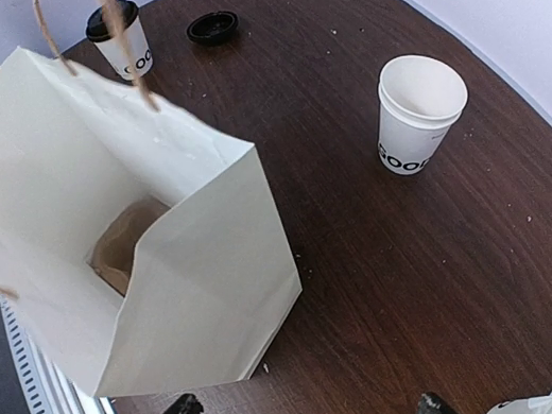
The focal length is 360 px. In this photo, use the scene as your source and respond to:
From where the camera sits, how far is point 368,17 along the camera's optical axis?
558mm

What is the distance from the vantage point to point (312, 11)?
0.578 m

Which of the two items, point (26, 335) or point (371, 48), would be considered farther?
point (371, 48)

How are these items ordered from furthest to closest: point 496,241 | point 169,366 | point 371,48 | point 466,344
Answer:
point 371,48 → point 496,241 → point 466,344 → point 169,366

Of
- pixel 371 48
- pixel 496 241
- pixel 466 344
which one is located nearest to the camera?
pixel 466 344

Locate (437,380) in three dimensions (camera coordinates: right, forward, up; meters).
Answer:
(0.163, 0.311, -0.176)

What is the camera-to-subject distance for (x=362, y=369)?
1.077 ft

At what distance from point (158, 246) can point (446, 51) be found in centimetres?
56.6

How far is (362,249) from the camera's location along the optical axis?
38.2 cm

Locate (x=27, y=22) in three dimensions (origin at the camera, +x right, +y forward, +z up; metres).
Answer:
(-0.548, 0.589, 0.403)

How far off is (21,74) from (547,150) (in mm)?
603

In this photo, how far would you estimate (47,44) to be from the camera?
656 mm

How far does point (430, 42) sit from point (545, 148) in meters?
0.251

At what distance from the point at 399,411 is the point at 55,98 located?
0.414 meters

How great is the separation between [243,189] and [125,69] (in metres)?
0.500

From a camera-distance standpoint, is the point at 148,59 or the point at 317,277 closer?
the point at 317,277

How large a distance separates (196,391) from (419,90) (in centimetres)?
39.3

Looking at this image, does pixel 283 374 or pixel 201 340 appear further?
pixel 283 374

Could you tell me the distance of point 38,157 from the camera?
0.248 m

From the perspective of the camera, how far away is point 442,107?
1.081 ft

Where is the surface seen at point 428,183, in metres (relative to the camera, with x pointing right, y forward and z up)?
(0.183, 0.407, 0.030)

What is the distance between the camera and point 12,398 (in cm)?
34.4

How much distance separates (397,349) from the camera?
0.332 metres
